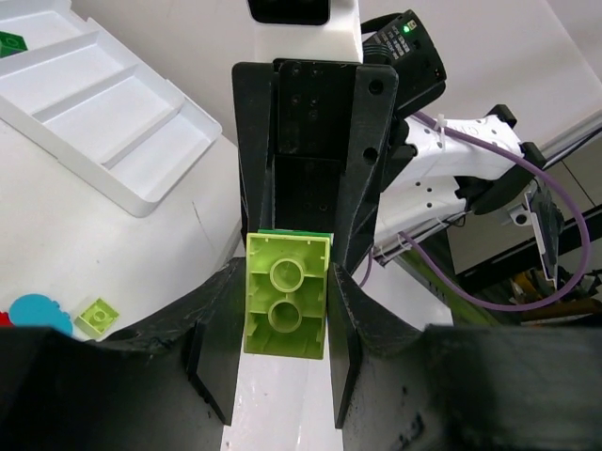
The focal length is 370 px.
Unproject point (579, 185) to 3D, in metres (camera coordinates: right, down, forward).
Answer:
(2.247, -0.350, 2.942)

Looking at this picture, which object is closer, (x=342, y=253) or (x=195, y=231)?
(x=342, y=253)

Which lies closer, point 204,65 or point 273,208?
point 273,208

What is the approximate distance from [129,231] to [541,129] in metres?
0.733

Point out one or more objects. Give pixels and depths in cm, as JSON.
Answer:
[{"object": "yellow-green brick", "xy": [287, 305], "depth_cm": 14.1}]

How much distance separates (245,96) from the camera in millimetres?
189

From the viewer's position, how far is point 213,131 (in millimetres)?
713

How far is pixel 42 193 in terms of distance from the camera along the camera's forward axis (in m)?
0.457

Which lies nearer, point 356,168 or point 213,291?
point 213,291

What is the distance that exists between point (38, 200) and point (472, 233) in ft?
12.095

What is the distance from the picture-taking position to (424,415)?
40 mm

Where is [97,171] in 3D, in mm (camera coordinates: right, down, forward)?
(-271, -76, 488)

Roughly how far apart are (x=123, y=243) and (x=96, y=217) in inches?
1.94

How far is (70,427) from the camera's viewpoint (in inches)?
1.61

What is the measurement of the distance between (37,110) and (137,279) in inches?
10.60

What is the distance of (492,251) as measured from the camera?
329.3 centimetres

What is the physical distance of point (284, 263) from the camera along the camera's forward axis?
0.459 ft

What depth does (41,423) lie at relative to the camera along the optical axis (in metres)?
0.037
